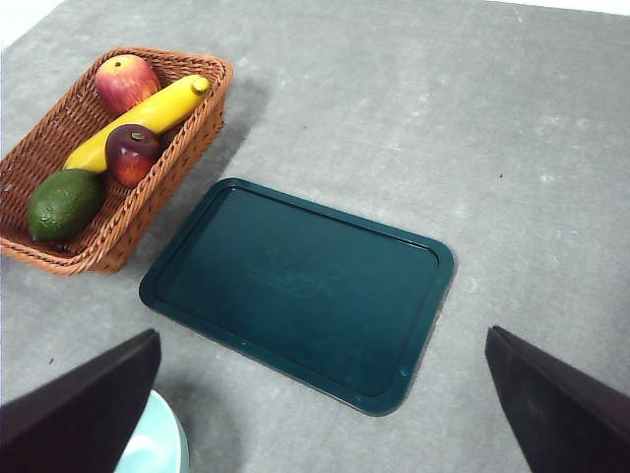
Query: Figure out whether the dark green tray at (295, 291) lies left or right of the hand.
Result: left
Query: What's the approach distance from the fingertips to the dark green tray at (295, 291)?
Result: approx. 0.254 m
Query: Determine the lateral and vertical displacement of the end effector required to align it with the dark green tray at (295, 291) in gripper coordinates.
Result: left by 0.025 m / down by 0.122 m
